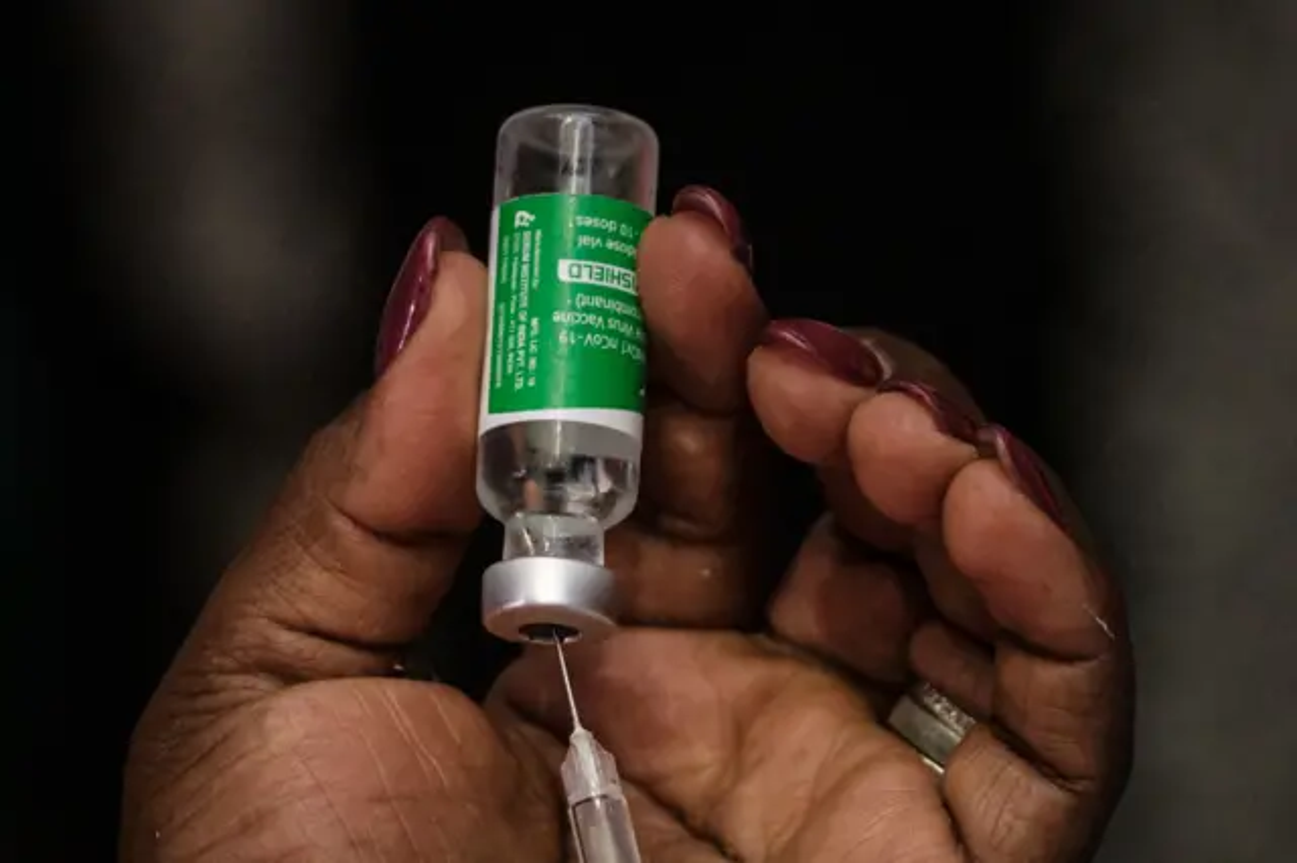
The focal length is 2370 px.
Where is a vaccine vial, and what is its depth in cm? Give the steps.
Location: (562, 365)
Endpoints: (546, 641), (578, 106)
Size in the image = √((578 − 546)² + (641 − 106)²) = 536 px
True size ≈ 5.3 cm
Distance = focal length × true size ÷ size in the image = 2370 × 5.3 ÷ 536 = 23.4 cm
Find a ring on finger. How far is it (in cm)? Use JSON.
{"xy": [931, 724], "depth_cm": 25.0}
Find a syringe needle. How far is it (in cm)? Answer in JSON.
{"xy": [566, 681], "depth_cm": 24.7}
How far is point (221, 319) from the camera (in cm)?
29.9
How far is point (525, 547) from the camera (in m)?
0.236
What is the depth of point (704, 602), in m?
0.265
